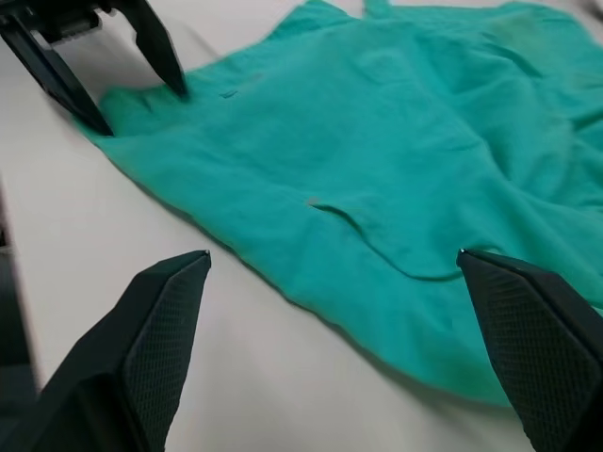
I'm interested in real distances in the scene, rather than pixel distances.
what is distance between the point at x=427, y=261 and the point at x=486, y=217 -> 4.4 cm.
The point at x=427, y=261 is less than 7 cm from camera, true? -> No.
Find the distance between the point at x=486, y=217 and the camera. -> 18.9 cm.
please estimate depth for the point at x=501, y=272 -> 8.0 cm.
